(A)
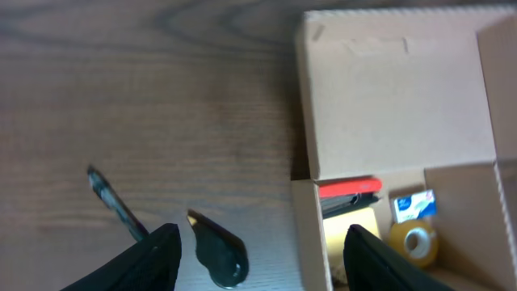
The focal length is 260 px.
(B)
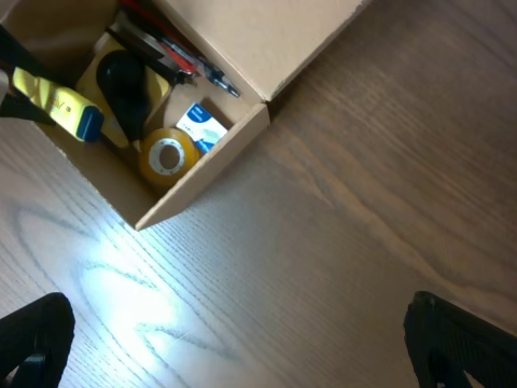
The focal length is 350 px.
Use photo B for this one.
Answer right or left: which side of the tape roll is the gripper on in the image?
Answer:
right
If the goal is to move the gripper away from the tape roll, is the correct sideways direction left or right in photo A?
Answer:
left
